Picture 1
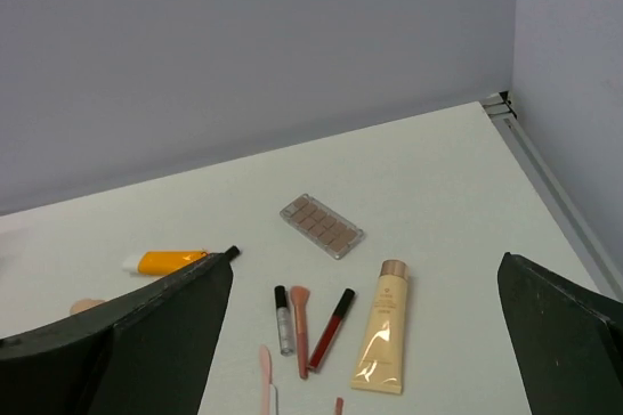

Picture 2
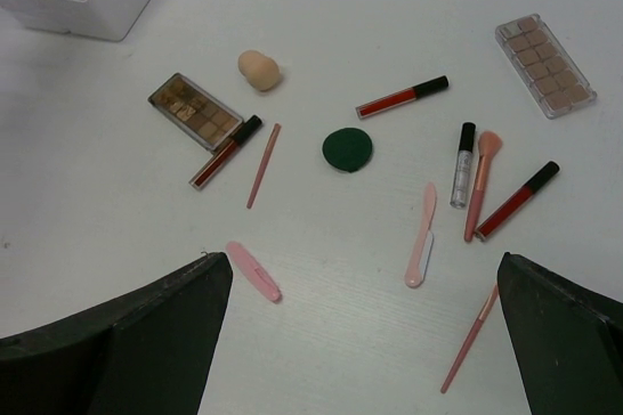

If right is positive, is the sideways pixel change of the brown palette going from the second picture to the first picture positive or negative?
Positive.
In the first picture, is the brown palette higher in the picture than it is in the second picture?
No.
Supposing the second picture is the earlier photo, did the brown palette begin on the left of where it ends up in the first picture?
Yes.
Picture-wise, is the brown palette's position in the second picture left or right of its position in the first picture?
Left.
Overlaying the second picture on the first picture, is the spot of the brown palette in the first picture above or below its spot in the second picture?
Below.
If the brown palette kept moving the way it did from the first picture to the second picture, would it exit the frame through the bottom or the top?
The top.
